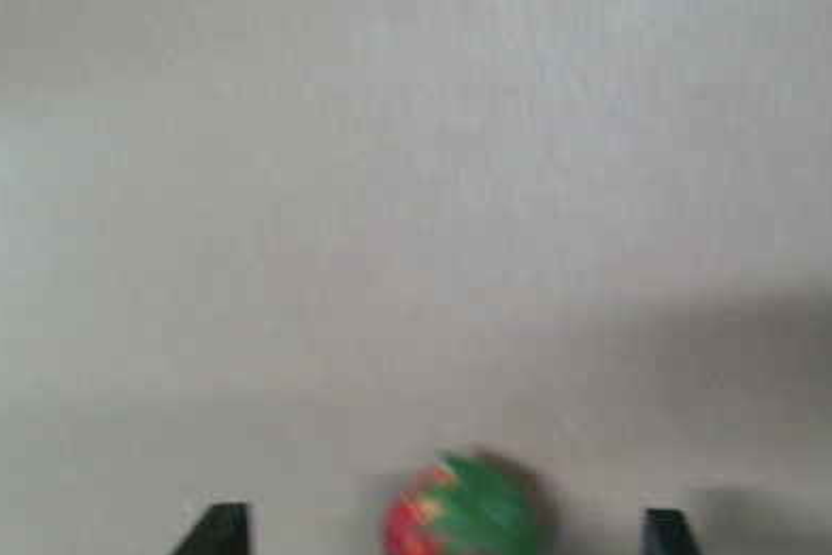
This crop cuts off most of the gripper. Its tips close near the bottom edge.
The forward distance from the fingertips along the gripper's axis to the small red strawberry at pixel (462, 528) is 8 mm.
